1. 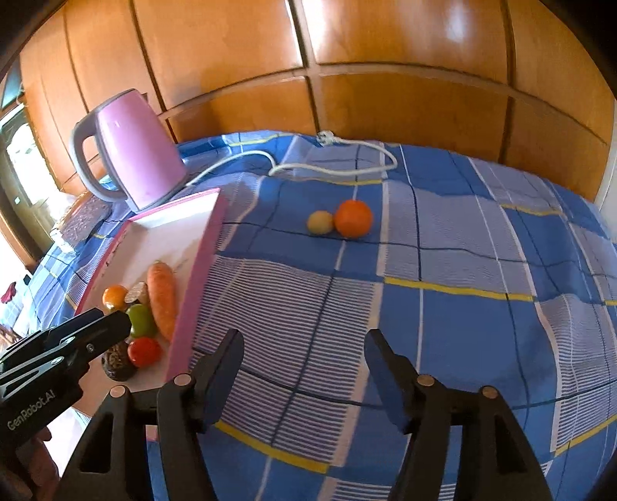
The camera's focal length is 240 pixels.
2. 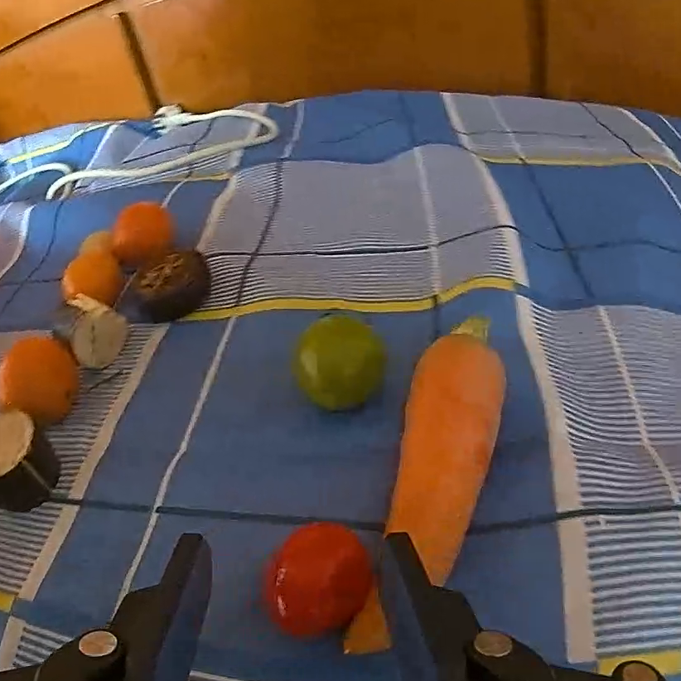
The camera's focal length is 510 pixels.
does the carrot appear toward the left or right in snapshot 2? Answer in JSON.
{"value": "right"}
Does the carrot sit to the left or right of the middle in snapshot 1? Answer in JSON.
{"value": "left"}
